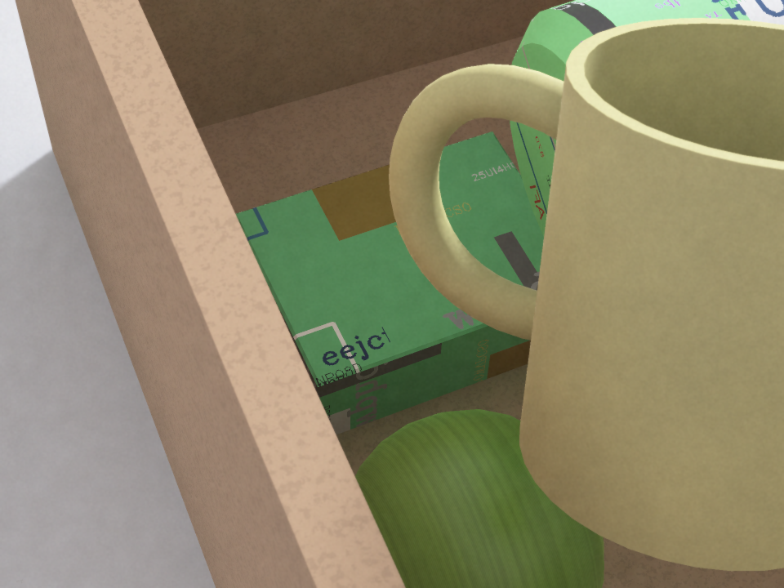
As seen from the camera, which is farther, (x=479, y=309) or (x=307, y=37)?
(x=307, y=37)

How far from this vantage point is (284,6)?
17.62 inches

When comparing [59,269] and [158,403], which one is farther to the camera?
[59,269]

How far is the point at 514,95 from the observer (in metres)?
0.262

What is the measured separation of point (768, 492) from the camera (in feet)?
0.791

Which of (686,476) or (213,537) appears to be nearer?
(686,476)

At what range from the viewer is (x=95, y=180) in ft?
1.134

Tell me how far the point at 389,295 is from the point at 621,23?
12.4cm

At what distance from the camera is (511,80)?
0.860 feet

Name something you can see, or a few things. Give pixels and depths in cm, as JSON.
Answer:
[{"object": "box", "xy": [379, 293], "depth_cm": 40.0}]

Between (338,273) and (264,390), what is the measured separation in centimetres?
18.6

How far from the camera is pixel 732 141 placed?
11.02 inches

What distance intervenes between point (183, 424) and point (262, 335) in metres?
0.103

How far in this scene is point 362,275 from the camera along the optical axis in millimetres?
403

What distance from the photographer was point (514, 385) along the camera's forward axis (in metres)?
0.418

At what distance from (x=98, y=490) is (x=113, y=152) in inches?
5.68

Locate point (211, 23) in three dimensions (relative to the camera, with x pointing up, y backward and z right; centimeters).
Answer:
(8.3, -44.1, -5.5)

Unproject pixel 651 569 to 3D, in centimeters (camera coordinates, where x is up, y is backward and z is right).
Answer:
(-7.4, -38.5, 6.9)
